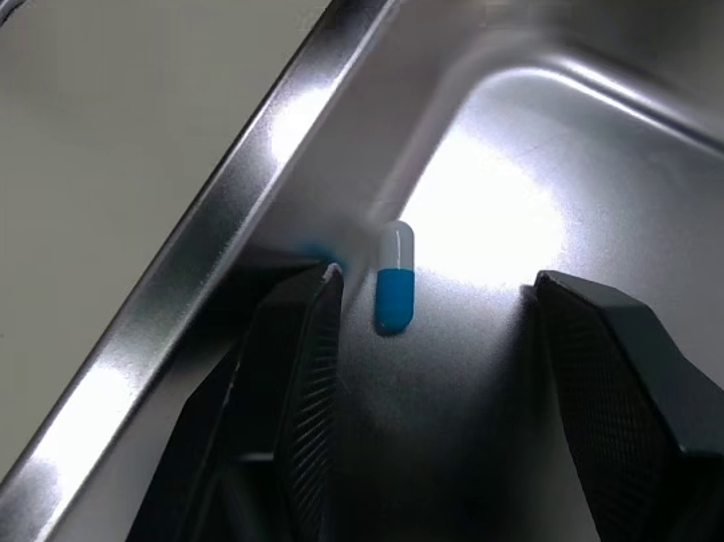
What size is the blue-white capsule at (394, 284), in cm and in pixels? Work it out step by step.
True size ≈ 2.2 cm
Opposite edges: (394, 221), (394, 332)
Apparent size = 332 - 221 = 111 px
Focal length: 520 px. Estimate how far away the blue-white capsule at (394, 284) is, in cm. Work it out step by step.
Depth = focal length × true size / apparent size = 520 × 2.2 / 111 = 10.3 cm
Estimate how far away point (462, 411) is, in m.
0.099
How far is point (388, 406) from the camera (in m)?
0.098
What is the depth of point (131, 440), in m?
0.073
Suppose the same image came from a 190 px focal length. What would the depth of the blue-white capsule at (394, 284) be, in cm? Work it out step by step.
Depth = focal length × true size / apparent size = 190 × 2.2 / 111 = 3.8 cm
